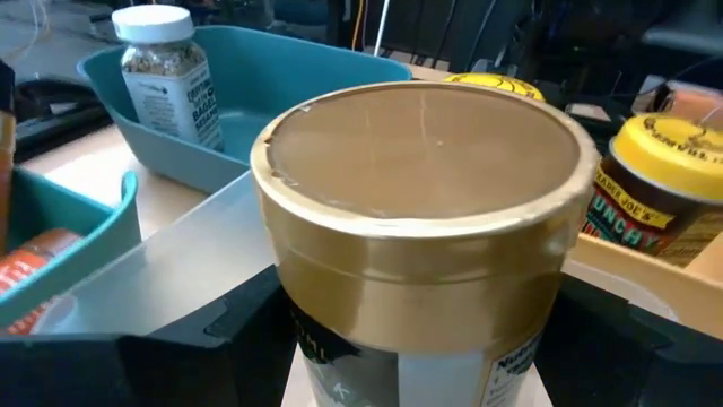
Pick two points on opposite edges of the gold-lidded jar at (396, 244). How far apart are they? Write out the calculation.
Physical size ≈ 5.1 cm
Opposite edges: (272, 244), (572, 244)
Size in pixels = 572 − 272 = 300 px
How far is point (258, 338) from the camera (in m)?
0.068
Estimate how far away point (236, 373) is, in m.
0.060
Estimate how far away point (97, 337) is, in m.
0.036
